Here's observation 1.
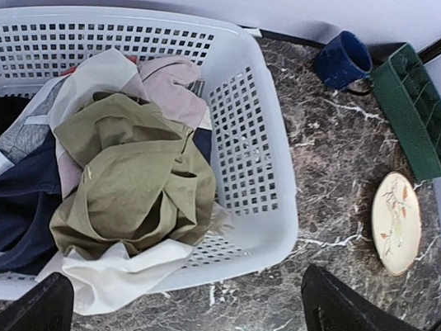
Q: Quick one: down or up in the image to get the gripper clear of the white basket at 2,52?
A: down
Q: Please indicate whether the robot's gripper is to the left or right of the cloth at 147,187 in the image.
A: right
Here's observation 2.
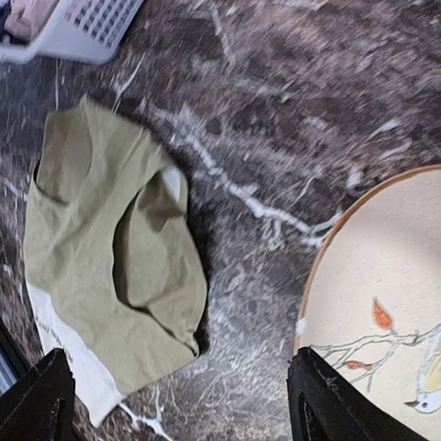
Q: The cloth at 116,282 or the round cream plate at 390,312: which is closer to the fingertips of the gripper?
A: round cream plate
